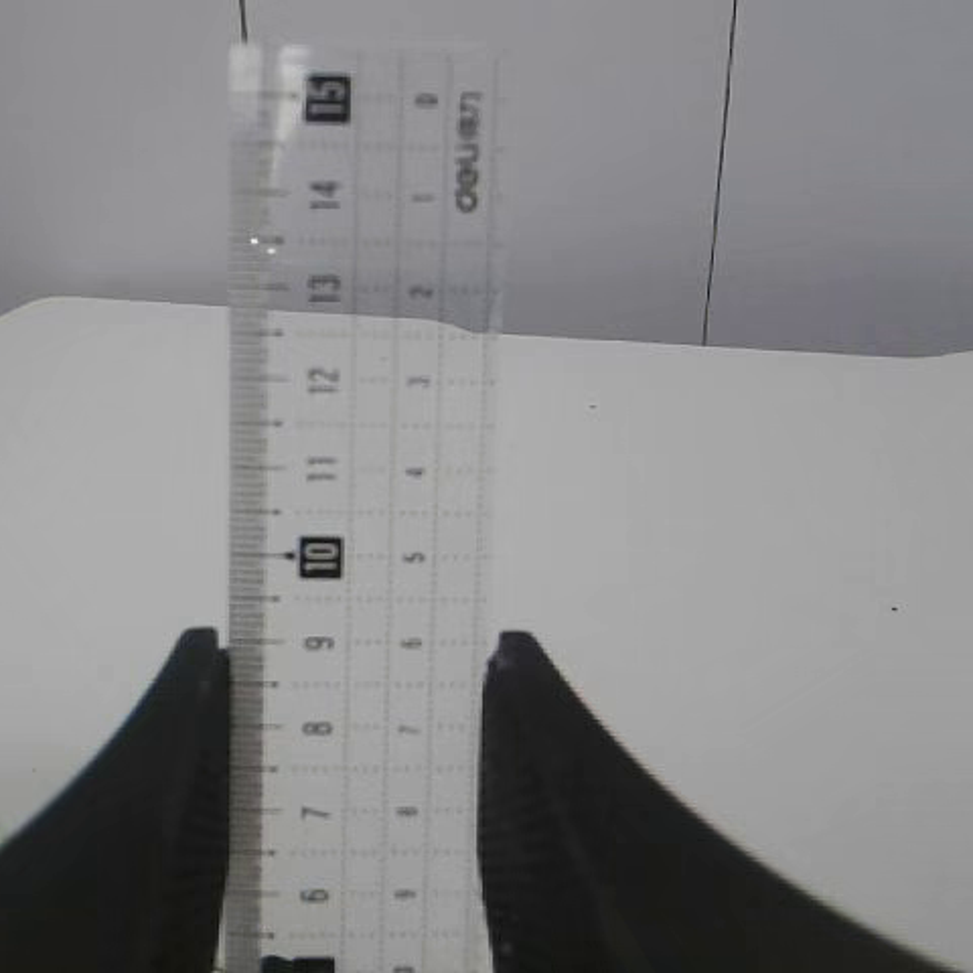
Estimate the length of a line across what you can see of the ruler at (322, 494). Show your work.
True size ≈ 2.8 cm
Opposite edges: (230, 494), (487, 495)
Size in the image = √((487 - 230)² + (495 - 494)²) = 257 px
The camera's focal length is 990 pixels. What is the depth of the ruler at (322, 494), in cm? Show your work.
Depth = focal length × true size / size in the image = 990 × 2.8 / 257 = 10.8 cm
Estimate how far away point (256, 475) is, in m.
0.108
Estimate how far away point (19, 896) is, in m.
0.068
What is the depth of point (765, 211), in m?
0.796
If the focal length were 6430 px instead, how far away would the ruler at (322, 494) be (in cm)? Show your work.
Depth = focal length × true size / size in the image = 6430 × 2.8 / 257 = 70.1 cm
